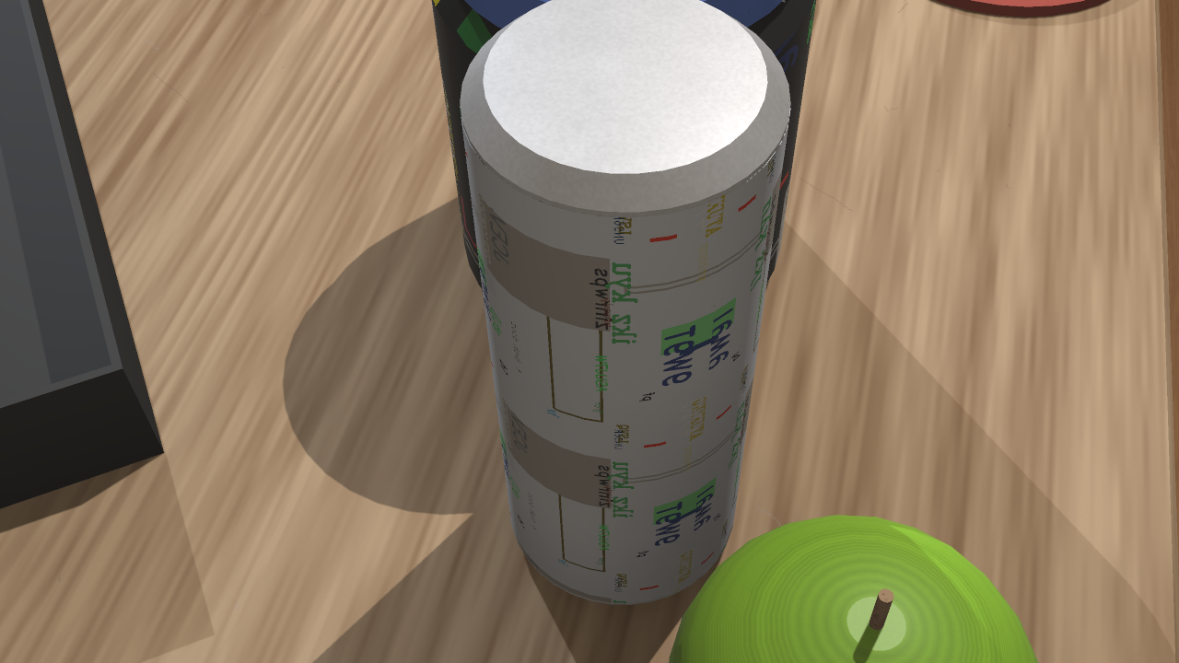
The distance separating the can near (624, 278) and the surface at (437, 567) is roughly 0.123 meters.
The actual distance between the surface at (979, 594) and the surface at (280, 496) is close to 0.167 meters.
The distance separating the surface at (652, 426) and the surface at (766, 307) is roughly 0.121 meters.
